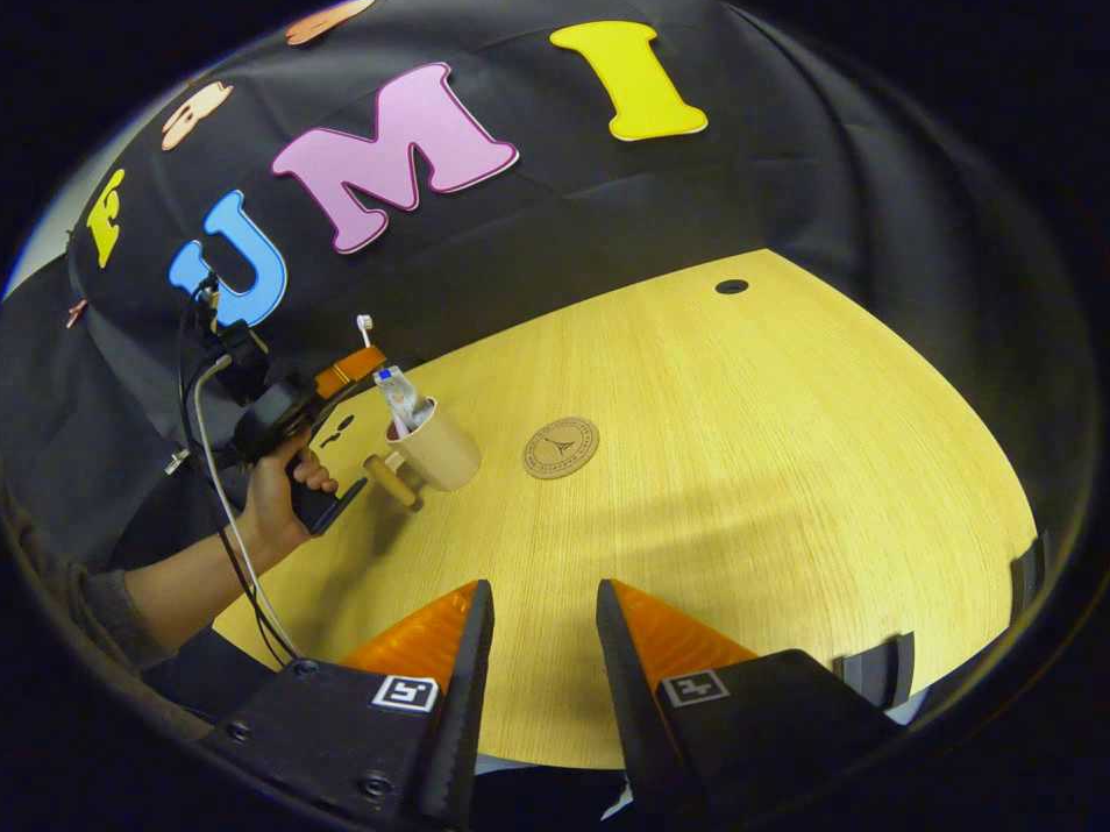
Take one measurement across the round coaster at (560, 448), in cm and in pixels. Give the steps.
Physical span ≈ 9.0 cm
Opposite edges: (523, 466), (597, 429)
Span in pixels = √((597 − 523)² + (466 − 429)²) = 83 px
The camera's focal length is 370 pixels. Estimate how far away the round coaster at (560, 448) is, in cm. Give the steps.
Distance = focal length × physical span ÷ span in pixels = 370 × 9.0 ÷ 83 = 40.1 cm
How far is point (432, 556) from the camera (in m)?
0.35
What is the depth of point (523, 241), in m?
0.57
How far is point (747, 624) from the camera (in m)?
0.17
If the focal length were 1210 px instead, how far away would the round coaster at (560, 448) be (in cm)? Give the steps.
Distance = focal length × physical span ÷ span in pixels = 1210 × 9.0 ÷ 83 = 131.2 cm
